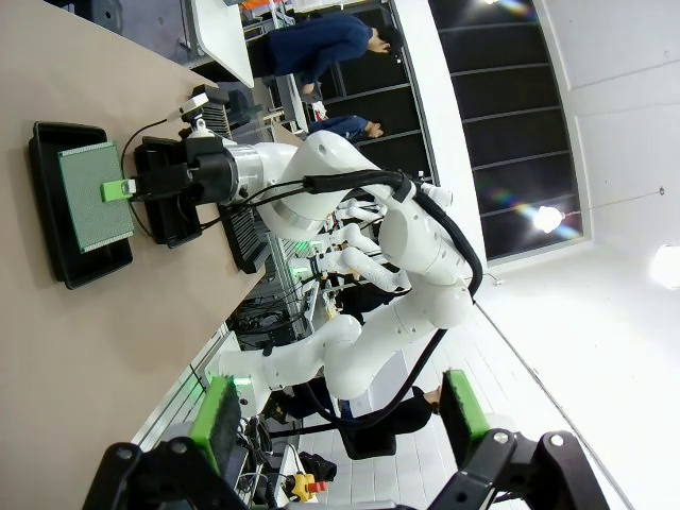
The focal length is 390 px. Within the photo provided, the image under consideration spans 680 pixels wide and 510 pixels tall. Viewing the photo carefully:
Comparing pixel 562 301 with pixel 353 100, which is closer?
pixel 562 301

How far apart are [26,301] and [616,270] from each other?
16.985 feet

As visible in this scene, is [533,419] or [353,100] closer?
[533,419]

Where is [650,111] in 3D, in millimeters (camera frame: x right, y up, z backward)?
(3311, 1593, -2883)

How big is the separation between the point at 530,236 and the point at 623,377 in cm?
292.3

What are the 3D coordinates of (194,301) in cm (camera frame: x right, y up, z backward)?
(-27.2, -7.6, -68.3)

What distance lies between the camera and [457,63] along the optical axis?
453.6cm

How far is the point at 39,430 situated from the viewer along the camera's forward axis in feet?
0.86

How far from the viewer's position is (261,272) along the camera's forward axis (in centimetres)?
114.6

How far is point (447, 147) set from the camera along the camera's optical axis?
15.778ft

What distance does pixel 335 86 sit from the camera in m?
4.83

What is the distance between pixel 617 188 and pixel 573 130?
112.0 centimetres

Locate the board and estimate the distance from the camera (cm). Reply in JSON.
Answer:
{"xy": [95, 198], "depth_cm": 37.6}

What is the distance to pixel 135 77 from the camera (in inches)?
22.42

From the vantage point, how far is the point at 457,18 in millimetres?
4356

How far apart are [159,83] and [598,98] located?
496.9 cm

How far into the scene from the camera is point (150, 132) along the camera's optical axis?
2.026ft
